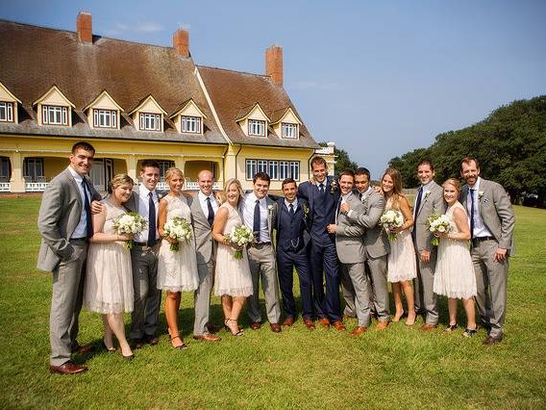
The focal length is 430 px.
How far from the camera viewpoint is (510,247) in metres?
6.39

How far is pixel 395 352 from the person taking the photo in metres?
6.03

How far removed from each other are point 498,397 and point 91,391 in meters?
4.55

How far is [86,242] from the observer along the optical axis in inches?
221

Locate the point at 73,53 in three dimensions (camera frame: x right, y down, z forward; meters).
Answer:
(-15.66, -11.89, 34.11)

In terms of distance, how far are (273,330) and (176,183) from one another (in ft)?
9.22

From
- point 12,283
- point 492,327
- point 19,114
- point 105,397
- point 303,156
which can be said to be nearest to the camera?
point 105,397

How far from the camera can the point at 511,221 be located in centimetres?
639

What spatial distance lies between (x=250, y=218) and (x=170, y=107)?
100ft

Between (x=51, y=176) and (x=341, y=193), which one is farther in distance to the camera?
(x=51, y=176)

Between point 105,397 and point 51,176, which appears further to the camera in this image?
point 51,176

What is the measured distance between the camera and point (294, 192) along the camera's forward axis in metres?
7.18

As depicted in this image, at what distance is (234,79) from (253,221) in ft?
116

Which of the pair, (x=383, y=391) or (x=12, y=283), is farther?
(x=12, y=283)

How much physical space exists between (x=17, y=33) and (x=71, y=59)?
4.24 metres

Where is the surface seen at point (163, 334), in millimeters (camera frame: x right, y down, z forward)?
(-1706, 2022, 6781)

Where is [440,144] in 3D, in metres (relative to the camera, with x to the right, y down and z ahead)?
(26.18, -9.37, 67.39)

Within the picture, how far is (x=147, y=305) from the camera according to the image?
21.3 ft

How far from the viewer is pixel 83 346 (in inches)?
239

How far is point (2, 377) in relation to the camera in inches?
202

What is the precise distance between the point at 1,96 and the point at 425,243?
1210 inches

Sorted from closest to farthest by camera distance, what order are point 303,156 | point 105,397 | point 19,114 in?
point 105,397, point 19,114, point 303,156

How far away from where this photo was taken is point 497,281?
252 inches
